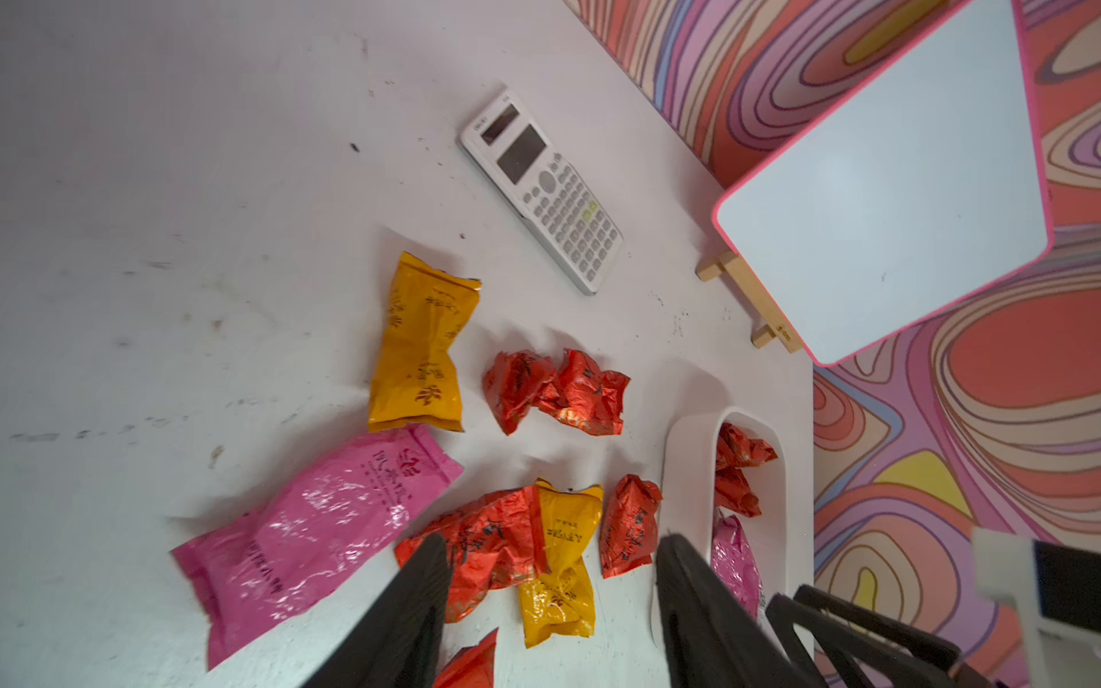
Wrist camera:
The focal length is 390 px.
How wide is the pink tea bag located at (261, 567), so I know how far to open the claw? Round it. 5 centimetres, roughly.
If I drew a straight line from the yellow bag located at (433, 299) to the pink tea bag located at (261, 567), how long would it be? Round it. About 15 centimetres.
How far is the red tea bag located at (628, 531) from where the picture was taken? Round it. 33 centimetres from the camera.
